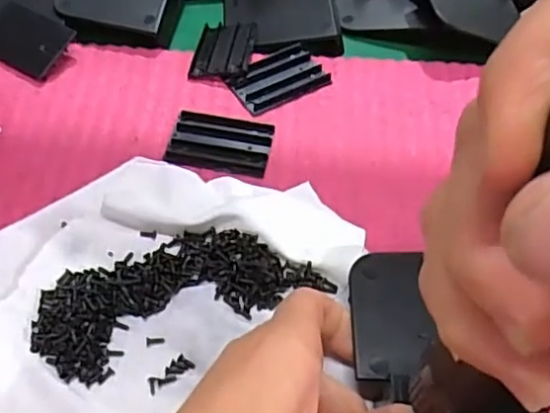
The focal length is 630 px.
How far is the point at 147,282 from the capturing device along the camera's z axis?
11.27 inches

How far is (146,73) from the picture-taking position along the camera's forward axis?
37.4cm

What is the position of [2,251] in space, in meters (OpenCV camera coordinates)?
(-0.128, 0.021, 0.292)

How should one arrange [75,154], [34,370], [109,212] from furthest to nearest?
1. [75,154]
2. [109,212]
3. [34,370]

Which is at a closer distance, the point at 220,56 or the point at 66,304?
the point at 66,304

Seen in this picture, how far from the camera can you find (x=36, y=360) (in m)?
0.27

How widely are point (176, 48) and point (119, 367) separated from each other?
0.21m

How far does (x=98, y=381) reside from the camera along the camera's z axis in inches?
10.35

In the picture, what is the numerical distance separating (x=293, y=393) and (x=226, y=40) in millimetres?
250

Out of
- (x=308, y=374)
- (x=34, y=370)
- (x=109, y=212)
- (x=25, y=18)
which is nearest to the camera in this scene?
(x=308, y=374)

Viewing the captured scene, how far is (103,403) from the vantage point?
10.10 inches

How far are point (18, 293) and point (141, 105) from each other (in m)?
0.13

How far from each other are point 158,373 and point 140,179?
4.01 inches

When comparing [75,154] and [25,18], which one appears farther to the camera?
[25,18]

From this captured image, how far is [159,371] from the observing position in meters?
0.27

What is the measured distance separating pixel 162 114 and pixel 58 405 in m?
0.17

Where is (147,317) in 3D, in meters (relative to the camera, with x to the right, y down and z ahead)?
(-0.057, 0.050, 0.280)

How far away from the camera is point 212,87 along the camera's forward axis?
370mm

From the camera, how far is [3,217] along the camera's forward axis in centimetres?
30.8

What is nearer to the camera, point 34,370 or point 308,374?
point 308,374

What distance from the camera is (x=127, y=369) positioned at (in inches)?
10.49

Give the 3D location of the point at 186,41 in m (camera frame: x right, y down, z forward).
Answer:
(-0.056, -0.104, 0.397)

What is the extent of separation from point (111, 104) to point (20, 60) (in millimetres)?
63
